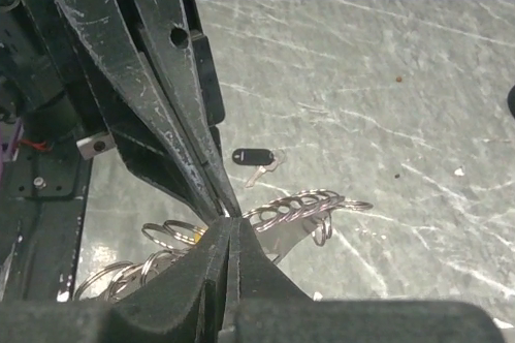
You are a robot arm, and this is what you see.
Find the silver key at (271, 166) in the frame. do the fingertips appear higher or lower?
lower
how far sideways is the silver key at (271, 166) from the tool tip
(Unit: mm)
32 millimeters to the right
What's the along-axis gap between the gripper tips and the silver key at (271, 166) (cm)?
26.1 centimeters
